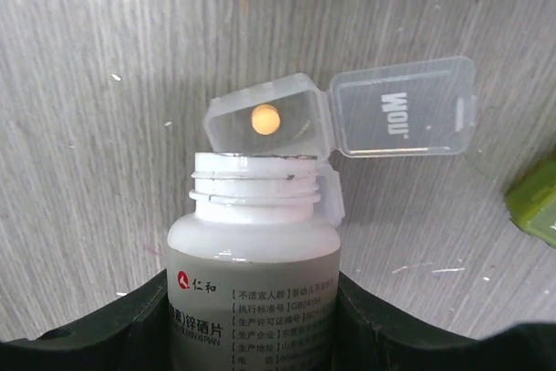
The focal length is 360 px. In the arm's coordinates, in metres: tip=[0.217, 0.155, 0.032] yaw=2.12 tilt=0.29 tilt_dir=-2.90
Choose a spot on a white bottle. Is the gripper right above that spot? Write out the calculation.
White bottle: at (254, 258)
Spot straight below the gripper: (252, 267)
Offset right in the image ≈ -0.003 m
Offset up in the image ≈ 0.044 m
Image right, in the arm's axes = (cos(yaw), sin(yaw)) = (cos(2.12), sin(2.12)) = (-0.522, 0.853)
Image up, in the arm's axes = (-sin(yaw), cos(yaw)) = (-0.853, -0.522)
Move = offset right · image right + offset up · image up = -0.003 · (-0.522, 0.853) + 0.044 · (-0.853, -0.522) = (-0.036, -0.026) m
Goal = tip + move = (0.217, 0.155) + (-0.036, -0.026) = (0.181, 0.129) m
Length of the move = √((-0.036)² + (-0.026)²) = 0.044 m
Lined up (within 0.02 m)? 0.044 ≥ 0.02, so no
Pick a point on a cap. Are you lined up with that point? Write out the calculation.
Cap: at (412, 109)
Spot straight below the gripper: (252, 267)
Offset right in the image ≈ 0.047 m
Offset up in the image ≈ 0.067 m
Image right, in the arm's axes = (cos(yaw), sin(yaw)) = (cos(2.12), sin(2.12)) = (-0.522, 0.853)
Image up, in the arm's axes = (-sin(yaw), cos(yaw)) = (-0.853, -0.522)
Move = offset right · image right + offset up · image up = 0.047 · (-0.522, 0.853) + 0.067 · (-0.853, -0.522) = (-0.082, 0.005) m
Goal = tip + move = (0.217, 0.155) + (-0.082, 0.005) = (0.135, 0.160) m
Length of the move = √((-0.082)² + 0.005²) = 0.082 m
Lined up (within 0.02 m)? 0.082 ≥ 0.02, so no
